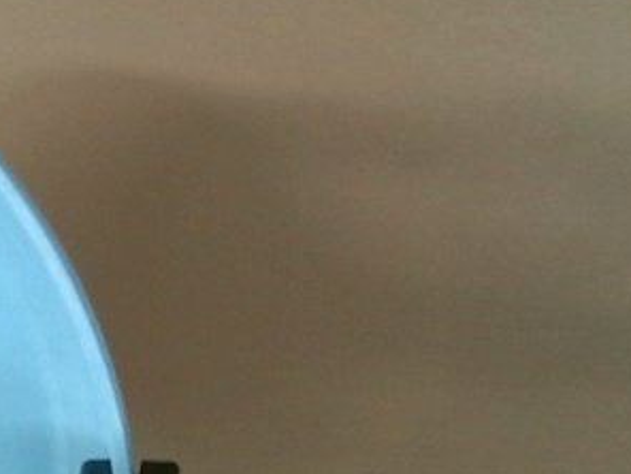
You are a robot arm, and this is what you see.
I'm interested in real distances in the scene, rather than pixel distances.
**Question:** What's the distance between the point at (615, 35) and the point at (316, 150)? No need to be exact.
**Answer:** 0.14 m

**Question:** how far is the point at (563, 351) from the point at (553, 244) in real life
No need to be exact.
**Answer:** 0.06 m

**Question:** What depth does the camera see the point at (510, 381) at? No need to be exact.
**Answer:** 0.44 m

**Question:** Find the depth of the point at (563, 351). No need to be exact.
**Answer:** 0.43 m

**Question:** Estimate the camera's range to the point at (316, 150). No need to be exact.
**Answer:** 0.39 m

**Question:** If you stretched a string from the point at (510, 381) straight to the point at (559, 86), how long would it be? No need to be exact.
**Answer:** 0.15 m

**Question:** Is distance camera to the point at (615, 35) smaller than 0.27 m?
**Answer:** no

